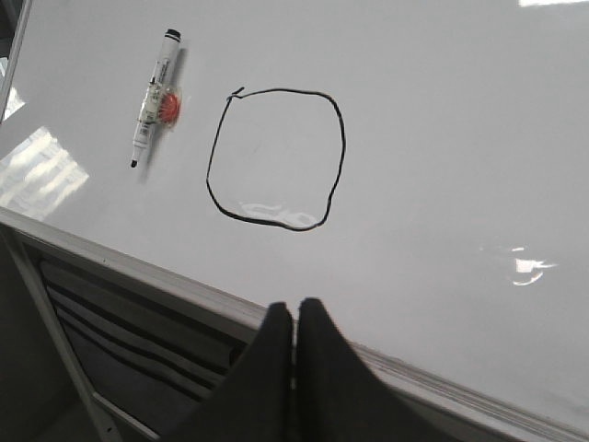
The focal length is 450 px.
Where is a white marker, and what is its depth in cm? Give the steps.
Pixel: (168, 52)
Edge pixels: (132, 167), (176, 30)
Span in the image = √((176 − 132)² + (167 − 30)²) = 144 px
Actual span ≈ 14.0 cm
Distance = focal length × actual span / span in the image = 450 × 14.0 / 144 = 43.8 cm
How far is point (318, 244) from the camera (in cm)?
35.4
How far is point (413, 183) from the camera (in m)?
0.320
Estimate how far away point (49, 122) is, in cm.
56.7
